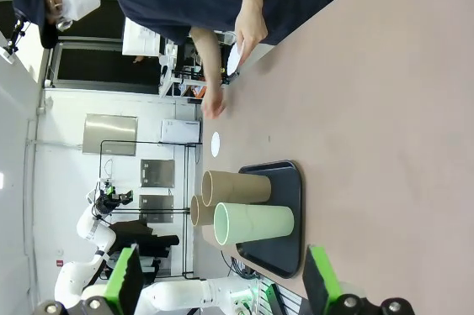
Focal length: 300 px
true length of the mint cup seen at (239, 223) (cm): 17.4
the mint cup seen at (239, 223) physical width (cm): 7.3
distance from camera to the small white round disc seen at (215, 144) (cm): 116.6
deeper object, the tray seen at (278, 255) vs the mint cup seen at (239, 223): tray
